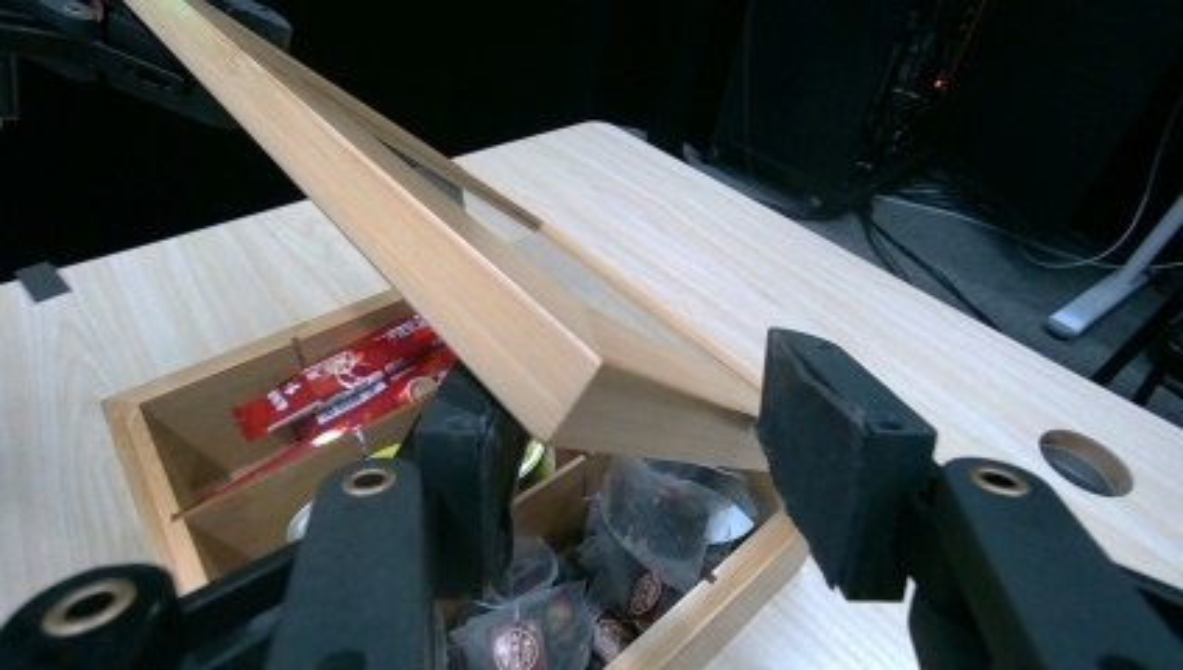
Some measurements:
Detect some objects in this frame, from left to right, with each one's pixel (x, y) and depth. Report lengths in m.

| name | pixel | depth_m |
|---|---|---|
| wooden compartment box | [177, 436] | 0.275 |
| red snack packet | [352, 411] | 0.272 |
| red snack packet | [378, 355] | 0.284 |
| clear plastic packet | [534, 568] | 0.249 |
| clear plastic packet | [551, 629] | 0.222 |
| clear plastic packet | [620, 584] | 0.243 |
| clear plastic packet | [662, 520] | 0.240 |
| clear plastic packet | [732, 484] | 0.262 |

